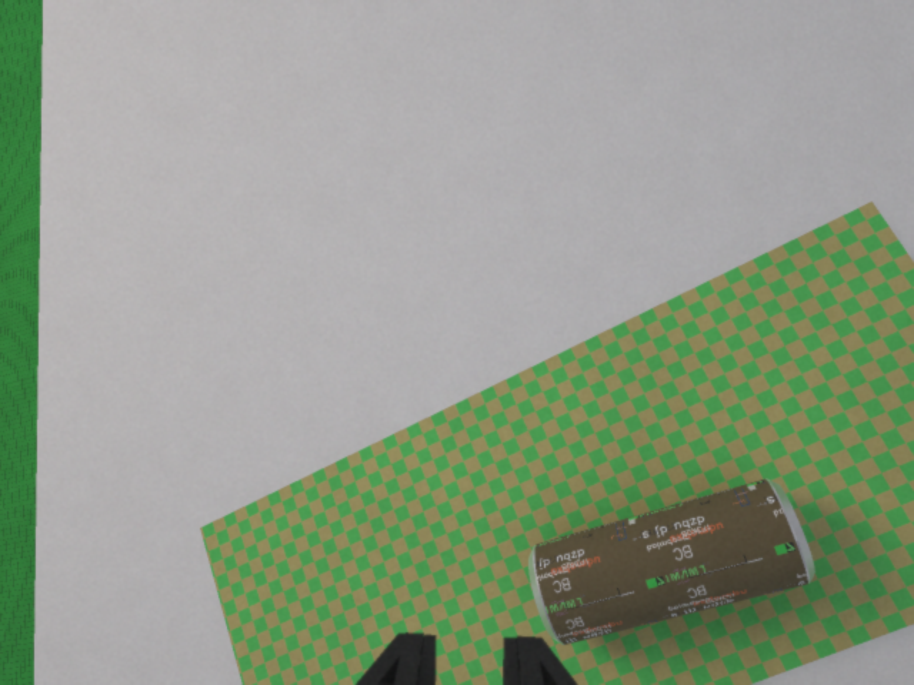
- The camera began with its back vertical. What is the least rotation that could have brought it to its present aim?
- 68°
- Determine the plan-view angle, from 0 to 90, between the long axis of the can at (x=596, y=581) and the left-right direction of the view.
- 16°
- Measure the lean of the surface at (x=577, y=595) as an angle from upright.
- 84°
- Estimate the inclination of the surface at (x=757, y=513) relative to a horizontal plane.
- 28°
